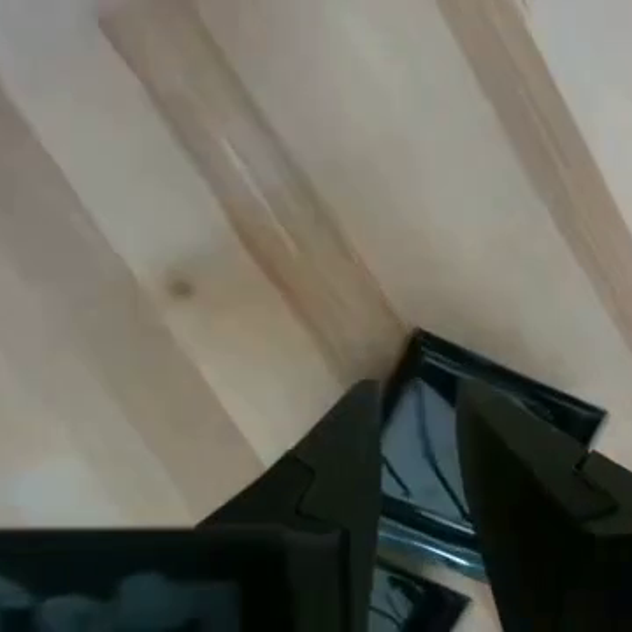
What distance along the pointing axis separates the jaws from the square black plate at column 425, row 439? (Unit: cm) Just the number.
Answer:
5
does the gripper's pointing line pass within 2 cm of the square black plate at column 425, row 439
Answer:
No
